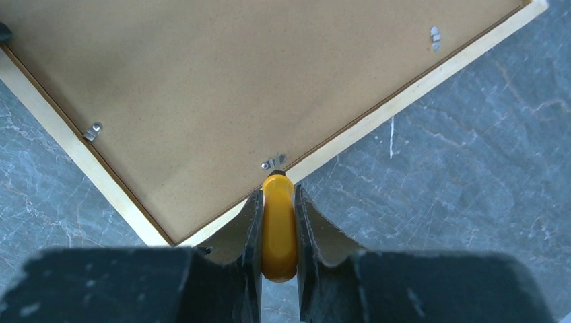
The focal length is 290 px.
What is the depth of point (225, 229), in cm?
8.8
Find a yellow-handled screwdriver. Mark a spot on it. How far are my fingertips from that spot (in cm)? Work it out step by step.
Where the fingertips would meet: pixel (280, 195), depth ≈ 15.0 cm
Yellow-handled screwdriver: pixel (278, 225), depth ≈ 9.6 cm
Ahead = object depth − fingertip depth = 9.6 − 15.0 = -5.4 cm
Right of the fingertips ≈ 0.0 cm
Down from the fingertips ≈ 0.4 cm
Total distance = √(ahead² + right² + down²) = √((-5.4)² + 0.0² + 0.4²) = 5.4 cm
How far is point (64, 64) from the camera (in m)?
0.222
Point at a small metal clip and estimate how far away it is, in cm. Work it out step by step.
Position in the image: (89, 134)
Edges: (86, 139), (101, 124)
Apparent span = √((101 − 86)² + (139 − 124)²) = 21 px
Physical span ≈ 1.7 cm
Depth = focal length × physical span ÷ apparent span = 290 × 1.7 ÷ 21 = 23.5 cm
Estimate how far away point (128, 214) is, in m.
0.244
